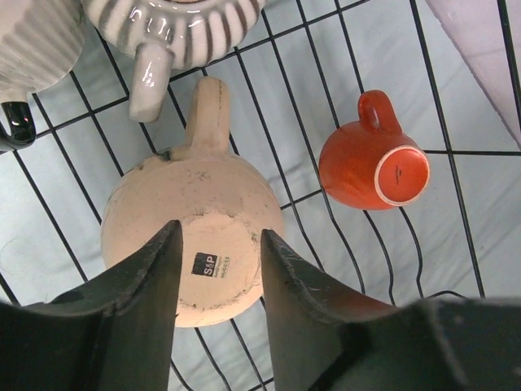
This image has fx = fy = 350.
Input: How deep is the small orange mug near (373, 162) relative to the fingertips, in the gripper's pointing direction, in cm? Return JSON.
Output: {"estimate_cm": 7.1}
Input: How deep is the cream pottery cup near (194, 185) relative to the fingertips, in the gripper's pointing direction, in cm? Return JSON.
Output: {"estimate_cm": 2.8}
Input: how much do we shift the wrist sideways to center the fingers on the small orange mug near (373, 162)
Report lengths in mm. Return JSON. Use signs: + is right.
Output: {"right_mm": 94}
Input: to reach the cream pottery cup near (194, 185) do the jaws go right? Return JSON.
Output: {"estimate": false}
